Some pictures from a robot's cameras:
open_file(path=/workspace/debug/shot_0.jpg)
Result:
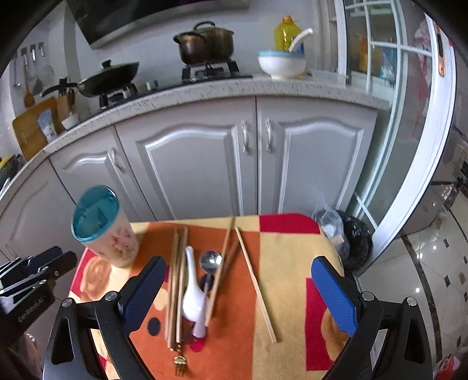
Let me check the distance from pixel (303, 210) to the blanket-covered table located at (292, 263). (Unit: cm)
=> 48.9 centimetres
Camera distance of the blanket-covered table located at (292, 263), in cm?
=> 30.6 centimetres
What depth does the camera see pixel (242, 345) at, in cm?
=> 21.2 centimetres
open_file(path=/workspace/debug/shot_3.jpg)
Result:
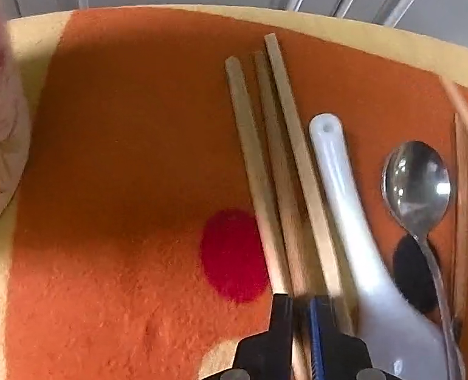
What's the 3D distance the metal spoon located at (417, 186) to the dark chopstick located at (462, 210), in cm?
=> 3.8 centimetres
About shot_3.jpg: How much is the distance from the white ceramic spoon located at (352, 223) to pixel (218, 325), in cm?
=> 6.6 centimetres
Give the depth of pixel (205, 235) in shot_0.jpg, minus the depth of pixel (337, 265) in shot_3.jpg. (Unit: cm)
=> 23.0 centimetres
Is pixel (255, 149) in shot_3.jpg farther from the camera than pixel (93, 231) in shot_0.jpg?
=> no
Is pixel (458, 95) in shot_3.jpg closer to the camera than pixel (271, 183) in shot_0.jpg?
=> yes
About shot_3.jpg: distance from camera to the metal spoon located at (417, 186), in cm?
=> 14.8 centimetres
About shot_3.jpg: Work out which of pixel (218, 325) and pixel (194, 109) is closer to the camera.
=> pixel (218, 325)
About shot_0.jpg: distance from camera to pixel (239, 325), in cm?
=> 23.7 centimetres
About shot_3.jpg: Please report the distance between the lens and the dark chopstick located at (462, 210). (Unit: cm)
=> 16.1 centimetres
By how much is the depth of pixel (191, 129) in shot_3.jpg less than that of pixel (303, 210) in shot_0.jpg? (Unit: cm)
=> 59.2 centimetres
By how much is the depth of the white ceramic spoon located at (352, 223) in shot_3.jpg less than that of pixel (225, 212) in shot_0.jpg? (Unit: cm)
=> 59.1 centimetres
